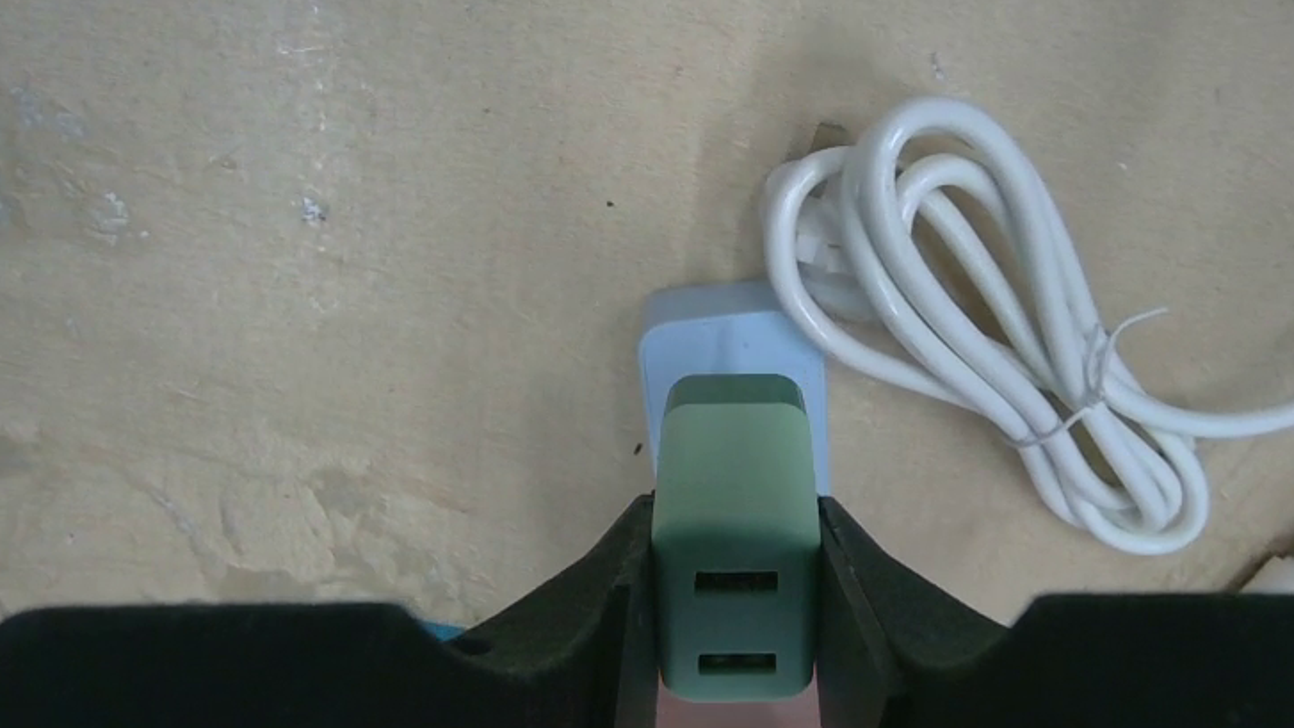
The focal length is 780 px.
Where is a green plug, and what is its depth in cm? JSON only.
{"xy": [737, 497], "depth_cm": 11.9}
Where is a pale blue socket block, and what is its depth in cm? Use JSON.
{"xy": [721, 331], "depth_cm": 17.8}
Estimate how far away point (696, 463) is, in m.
0.125
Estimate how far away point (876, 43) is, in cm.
18.3
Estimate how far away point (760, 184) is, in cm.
19.3
